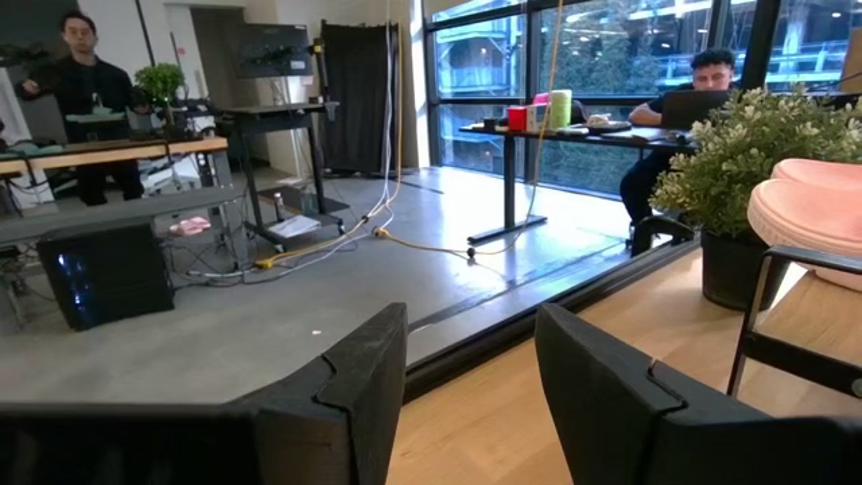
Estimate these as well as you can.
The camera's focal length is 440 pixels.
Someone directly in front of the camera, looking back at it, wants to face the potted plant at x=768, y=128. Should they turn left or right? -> left
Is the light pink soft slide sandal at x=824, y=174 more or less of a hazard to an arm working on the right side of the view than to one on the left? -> more
